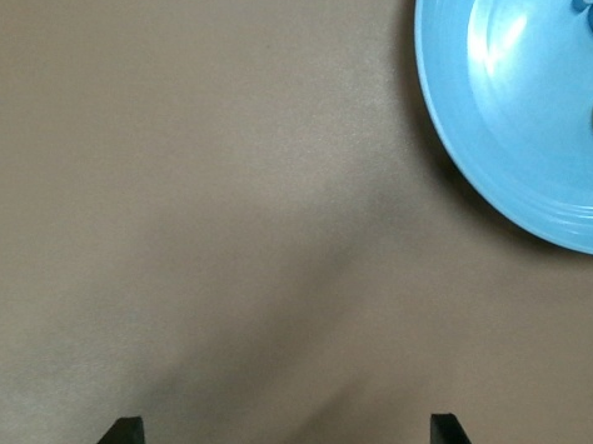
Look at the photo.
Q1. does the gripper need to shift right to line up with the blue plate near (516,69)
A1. Yes

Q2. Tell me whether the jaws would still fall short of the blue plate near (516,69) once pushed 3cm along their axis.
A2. Yes

